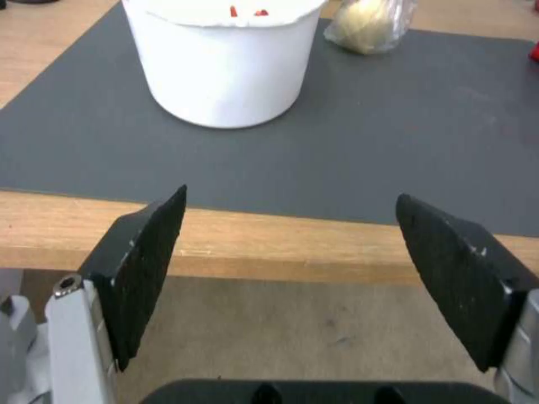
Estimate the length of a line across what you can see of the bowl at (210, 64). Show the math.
True size ~ 17.7 cm
Endpoints: (141, 64), (307, 64)
Apparent size = 307 - 141 = 166 px
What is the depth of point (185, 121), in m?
0.293
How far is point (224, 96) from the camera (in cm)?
26.2
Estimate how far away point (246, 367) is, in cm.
86.6
